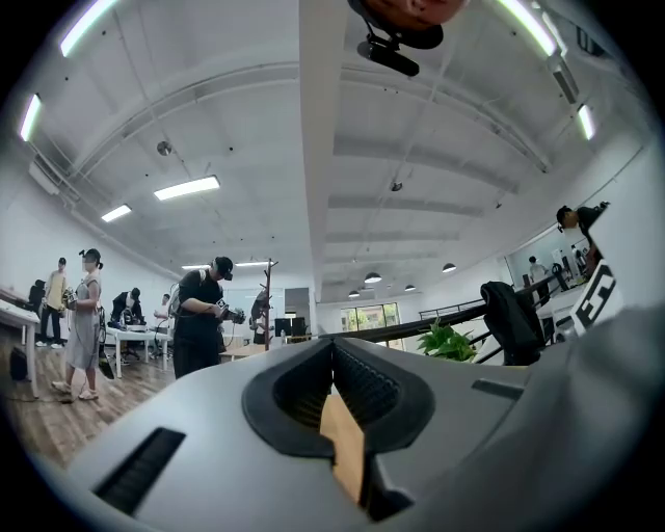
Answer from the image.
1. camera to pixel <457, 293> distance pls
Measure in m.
6.00 m
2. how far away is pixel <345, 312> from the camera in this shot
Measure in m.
7.10 m
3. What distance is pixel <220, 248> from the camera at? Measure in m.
5.16 m
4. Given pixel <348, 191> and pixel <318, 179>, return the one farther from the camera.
pixel <348, 191>
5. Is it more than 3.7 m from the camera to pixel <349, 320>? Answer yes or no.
yes
